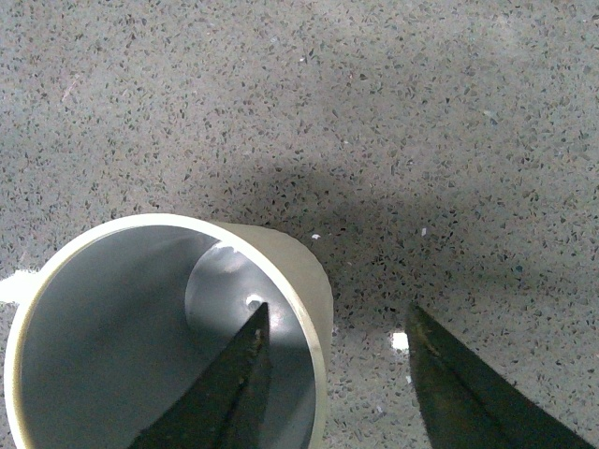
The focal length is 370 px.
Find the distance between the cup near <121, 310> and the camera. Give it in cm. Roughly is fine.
about 13 cm
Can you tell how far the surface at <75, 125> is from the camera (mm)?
about 195 mm
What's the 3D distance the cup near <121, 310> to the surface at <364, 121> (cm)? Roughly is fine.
about 13 cm
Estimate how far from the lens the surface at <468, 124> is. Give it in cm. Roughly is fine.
about 17 cm
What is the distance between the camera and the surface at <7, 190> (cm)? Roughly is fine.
about 20 cm
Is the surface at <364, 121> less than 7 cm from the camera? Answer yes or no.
no
